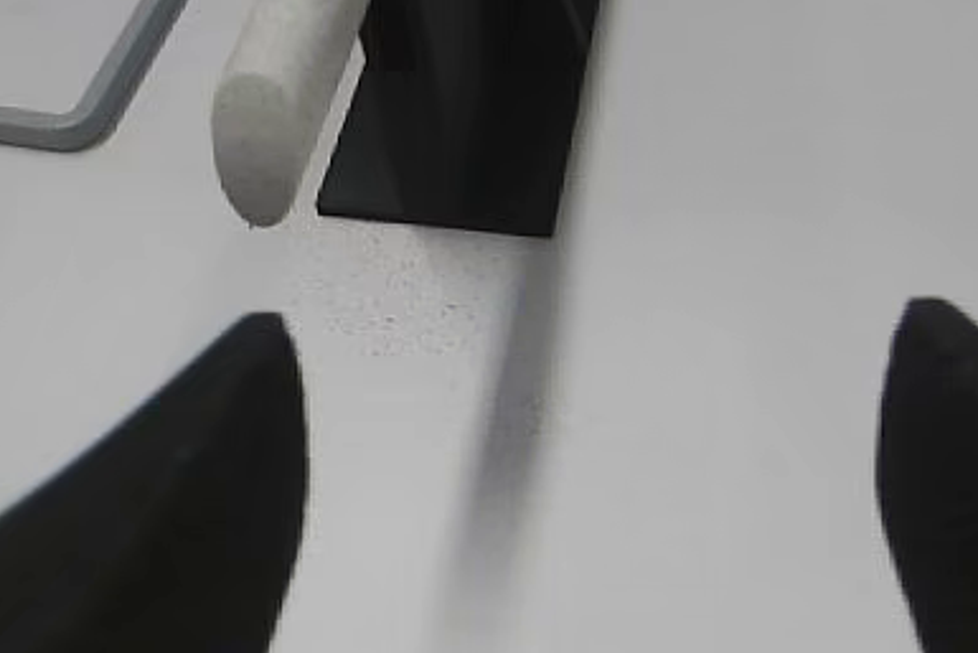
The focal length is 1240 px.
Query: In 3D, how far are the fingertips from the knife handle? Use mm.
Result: 148
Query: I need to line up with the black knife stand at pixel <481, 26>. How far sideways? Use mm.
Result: left by 33
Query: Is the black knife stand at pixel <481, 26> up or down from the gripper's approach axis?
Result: down
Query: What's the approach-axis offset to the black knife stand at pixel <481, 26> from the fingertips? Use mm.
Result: 279
